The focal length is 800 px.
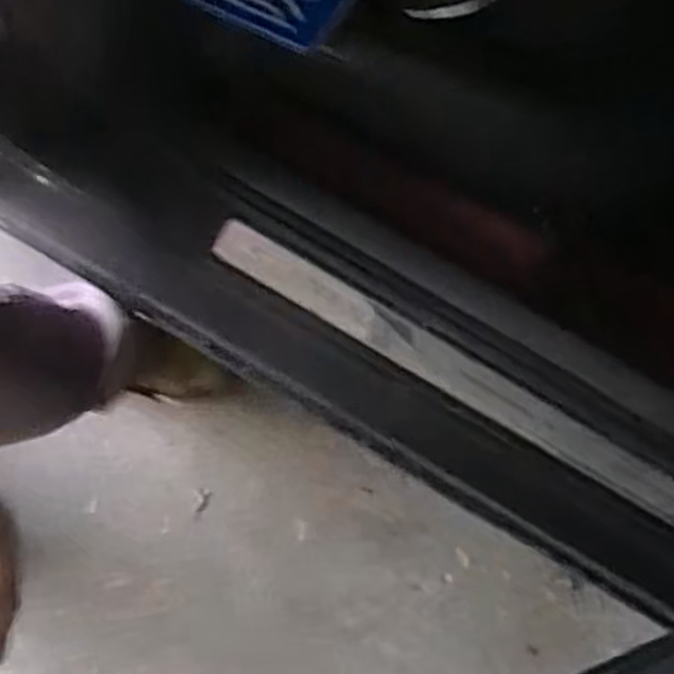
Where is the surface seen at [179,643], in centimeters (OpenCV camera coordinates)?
(-20.9, 39.3, 107.4)

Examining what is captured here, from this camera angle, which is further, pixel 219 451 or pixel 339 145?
pixel 219 451

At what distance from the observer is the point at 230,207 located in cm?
72.4

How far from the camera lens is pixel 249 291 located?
29.97 inches

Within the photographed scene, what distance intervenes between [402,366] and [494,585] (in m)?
0.459

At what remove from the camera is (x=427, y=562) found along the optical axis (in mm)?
1094

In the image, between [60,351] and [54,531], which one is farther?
[54,531]

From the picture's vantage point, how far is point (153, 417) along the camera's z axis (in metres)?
1.058

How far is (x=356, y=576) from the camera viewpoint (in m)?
1.095

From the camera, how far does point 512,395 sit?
2.463 feet

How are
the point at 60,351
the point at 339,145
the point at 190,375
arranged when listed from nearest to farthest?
the point at 60,351 → the point at 339,145 → the point at 190,375

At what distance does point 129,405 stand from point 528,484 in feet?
1.637

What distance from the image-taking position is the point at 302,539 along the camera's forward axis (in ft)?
3.582

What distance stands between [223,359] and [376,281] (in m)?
0.171

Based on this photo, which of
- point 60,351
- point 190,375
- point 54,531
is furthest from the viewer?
point 54,531

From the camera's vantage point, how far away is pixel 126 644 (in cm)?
106.2

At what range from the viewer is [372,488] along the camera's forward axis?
1.095 meters

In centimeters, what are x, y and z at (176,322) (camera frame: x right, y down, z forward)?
(-16.1, -1.5, 78.6)

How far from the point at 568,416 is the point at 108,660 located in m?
0.680

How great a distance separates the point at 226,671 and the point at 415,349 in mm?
573

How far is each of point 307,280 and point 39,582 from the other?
0.584 metres

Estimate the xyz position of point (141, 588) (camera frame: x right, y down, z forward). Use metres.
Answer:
(-0.259, 0.324, 1.067)

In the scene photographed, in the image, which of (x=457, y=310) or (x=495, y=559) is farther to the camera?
(x=495, y=559)
